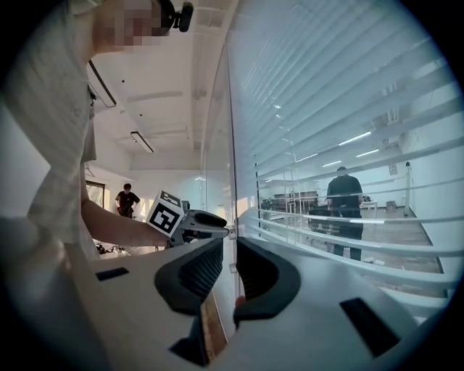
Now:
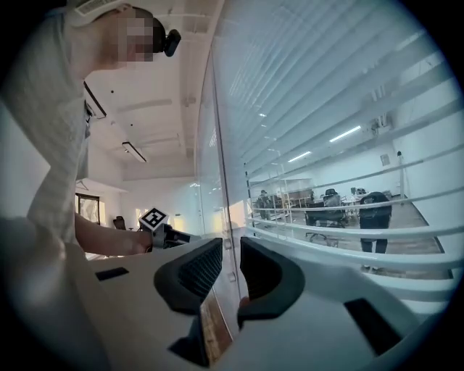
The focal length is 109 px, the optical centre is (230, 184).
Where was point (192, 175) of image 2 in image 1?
[198, 169]
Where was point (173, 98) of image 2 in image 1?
[184, 90]
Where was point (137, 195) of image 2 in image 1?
[142, 184]
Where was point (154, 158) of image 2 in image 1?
[162, 149]
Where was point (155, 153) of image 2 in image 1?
[163, 145]
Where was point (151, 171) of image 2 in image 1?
[158, 162]
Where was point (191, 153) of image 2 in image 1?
[199, 147]
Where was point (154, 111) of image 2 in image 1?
[164, 102]
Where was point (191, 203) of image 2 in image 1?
[196, 196]
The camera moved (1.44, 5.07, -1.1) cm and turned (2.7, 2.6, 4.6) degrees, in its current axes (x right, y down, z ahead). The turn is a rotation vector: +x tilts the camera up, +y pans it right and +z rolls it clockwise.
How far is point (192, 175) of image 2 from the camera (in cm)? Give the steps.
Same point in image 1: (198, 169)
Lens distortion: small
With the camera's turn undone = (198, 169) rotated by (-2.7, -2.6, -4.6) degrees = (192, 177)
Parallax in y = 177 - 175 = 2 px, too small to triangulate
Depth by eye ≈ 449.0 cm
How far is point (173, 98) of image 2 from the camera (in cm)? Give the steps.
Same point in image 1: (184, 90)
Lens distortion: too large to triangulate
Depth by eye ≈ 182.9 cm
